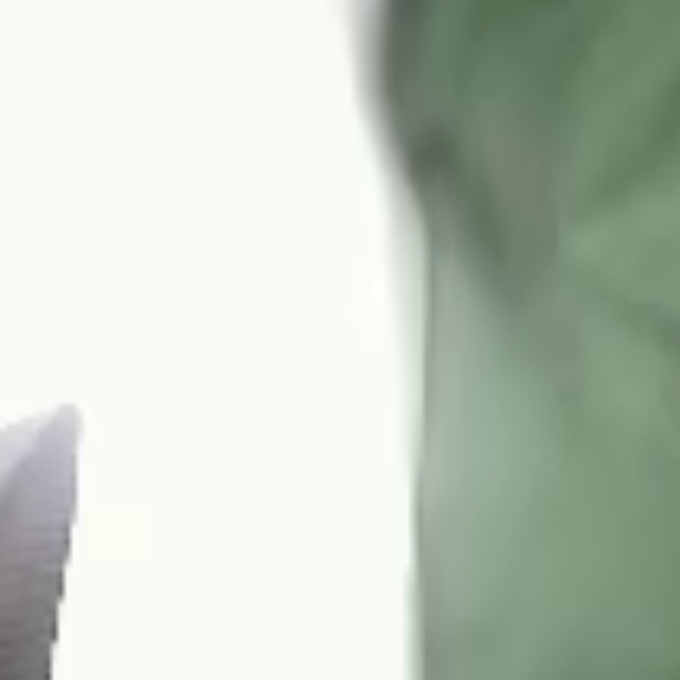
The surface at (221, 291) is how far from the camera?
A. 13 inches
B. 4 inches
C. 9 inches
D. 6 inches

C. 9 inches

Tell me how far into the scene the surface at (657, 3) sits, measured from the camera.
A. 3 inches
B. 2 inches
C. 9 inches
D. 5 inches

C. 9 inches

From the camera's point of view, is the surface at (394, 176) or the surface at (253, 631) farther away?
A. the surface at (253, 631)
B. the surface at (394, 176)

A. the surface at (253, 631)

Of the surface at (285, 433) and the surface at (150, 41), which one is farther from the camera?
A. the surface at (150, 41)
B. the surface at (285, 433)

B. the surface at (285, 433)

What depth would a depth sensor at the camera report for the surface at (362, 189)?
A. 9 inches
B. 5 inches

A. 9 inches

